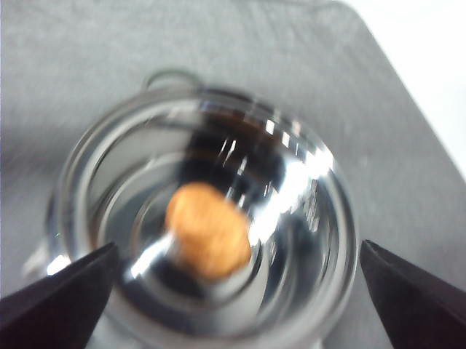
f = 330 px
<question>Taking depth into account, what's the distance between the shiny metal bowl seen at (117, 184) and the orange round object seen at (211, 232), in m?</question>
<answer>My estimate is 0.108 metres.</answer>
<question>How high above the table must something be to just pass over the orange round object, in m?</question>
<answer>It reaches 0.103 metres.</answer>
